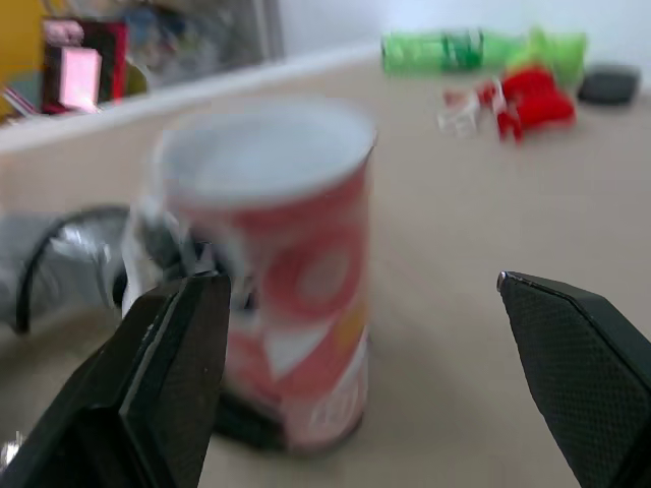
nearer to lens (the spot at pixel (217,287) / the spot at pixel (233,239))	the spot at pixel (217,287)
the spot at pixel (261,256) distance from viewpoint	11.6 cm
est. distance the spot at pixel (261,256) to the spot at pixel (217,287)	2.7 cm
camera depth of the spot at pixel (349,329)	15.3 cm
